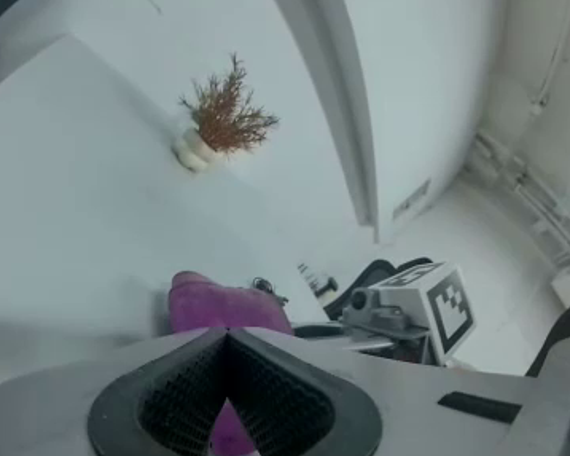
[request] If I'm looking through this camera, how far away is the point at [398, 217]? Answer in a sentence.
[reply] That's 2713 mm.
[request] How far do you reckon the point at [296, 239] is from the point at [99, 75]? Tell me briefly.
[reply] Around 1883 mm.
[request] Between the point at [86, 192] and the point at [296, 239], which is nearer the lens? Answer in a sentence.
[reply] The point at [86, 192] is nearer the lens.
[request] Tell me the distance from the camera to the point at [129, 265]. Answer in a sentence.
[reply] The point at [129, 265] sits about 191 mm away.
[request] From this vantage point, how far off is the point at [42, 147]? Answer in a sentence.
[reply] I'd say 150 mm.
[request] Find the depth of the point at [328, 16]. Answer in a sentence.
[reply] It's 749 mm away.
